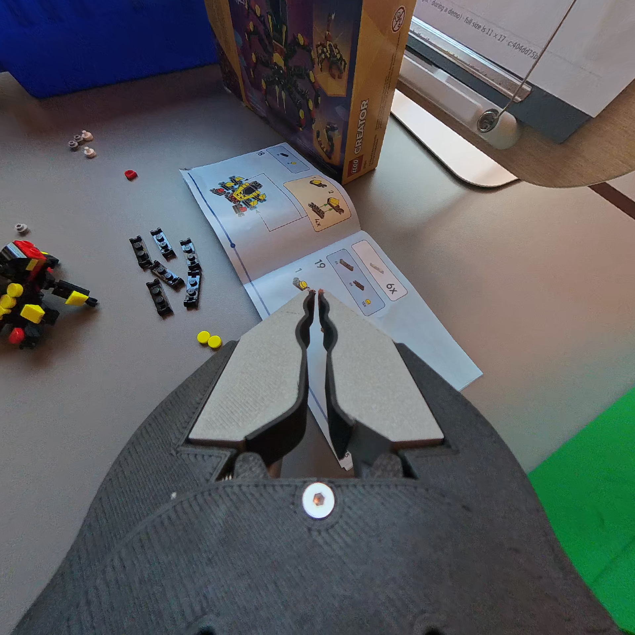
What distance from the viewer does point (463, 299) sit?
0.623 ft

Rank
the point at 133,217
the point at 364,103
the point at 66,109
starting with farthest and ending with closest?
the point at 66,109 → the point at 133,217 → the point at 364,103

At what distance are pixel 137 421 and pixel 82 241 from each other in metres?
0.150

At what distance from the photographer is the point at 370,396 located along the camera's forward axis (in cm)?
7.5

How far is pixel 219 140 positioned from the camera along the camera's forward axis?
0.844ft

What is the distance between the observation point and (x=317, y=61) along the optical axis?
0.177 m

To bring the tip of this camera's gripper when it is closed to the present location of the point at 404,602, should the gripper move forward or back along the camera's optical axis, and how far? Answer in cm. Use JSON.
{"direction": "back", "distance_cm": 11.4}

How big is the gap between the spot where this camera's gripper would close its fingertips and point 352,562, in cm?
12.3

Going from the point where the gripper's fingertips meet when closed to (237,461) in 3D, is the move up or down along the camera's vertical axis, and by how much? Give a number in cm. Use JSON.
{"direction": "down", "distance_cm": 4.6}

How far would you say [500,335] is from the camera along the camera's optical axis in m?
0.179

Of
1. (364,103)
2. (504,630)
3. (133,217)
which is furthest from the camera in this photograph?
(133,217)

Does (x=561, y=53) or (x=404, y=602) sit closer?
(x=404, y=602)

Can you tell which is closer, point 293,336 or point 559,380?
point 293,336

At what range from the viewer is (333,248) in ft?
0.660

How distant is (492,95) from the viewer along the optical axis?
0.165 m

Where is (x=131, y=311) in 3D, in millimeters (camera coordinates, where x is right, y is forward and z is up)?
(-125, 180, 4)

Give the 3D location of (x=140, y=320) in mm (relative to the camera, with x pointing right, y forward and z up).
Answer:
(-118, 177, -2)

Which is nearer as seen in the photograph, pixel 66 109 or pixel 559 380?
pixel 559 380

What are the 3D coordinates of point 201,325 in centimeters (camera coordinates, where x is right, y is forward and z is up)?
(-7.7, 17.6, -0.6)

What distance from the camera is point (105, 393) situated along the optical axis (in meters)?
0.157

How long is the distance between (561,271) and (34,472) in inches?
14.09

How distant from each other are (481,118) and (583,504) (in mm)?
199

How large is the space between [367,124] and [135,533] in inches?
9.73

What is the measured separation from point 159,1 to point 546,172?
0.369 metres

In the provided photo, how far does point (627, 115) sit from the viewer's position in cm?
13.5

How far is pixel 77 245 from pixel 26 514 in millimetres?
171

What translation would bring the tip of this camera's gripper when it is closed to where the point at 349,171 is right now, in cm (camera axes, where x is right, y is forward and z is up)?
(2.8, 7.3, 11.0)
